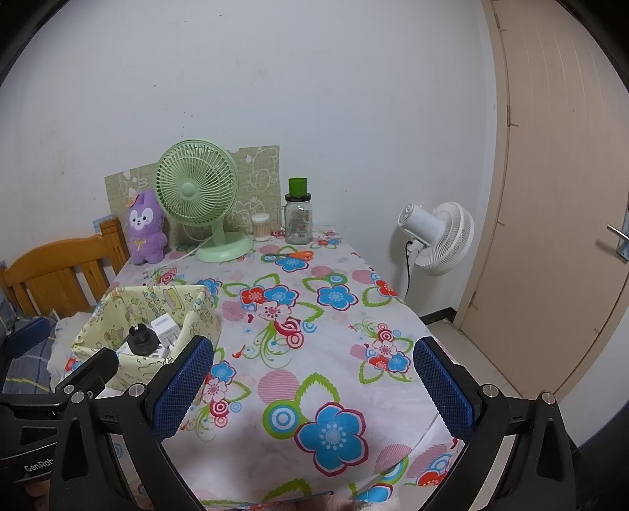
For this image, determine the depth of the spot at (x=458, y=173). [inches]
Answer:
35.4
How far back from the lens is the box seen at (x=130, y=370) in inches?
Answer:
8.4
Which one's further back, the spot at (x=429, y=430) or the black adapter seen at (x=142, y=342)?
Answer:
black adapter seen at (x=142, y=342)
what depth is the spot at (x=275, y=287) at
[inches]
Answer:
20.2
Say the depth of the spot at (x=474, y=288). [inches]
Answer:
46.2
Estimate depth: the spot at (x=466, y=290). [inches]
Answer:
48.7
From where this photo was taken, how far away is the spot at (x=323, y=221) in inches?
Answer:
33.2
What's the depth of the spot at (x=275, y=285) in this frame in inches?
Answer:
20.3
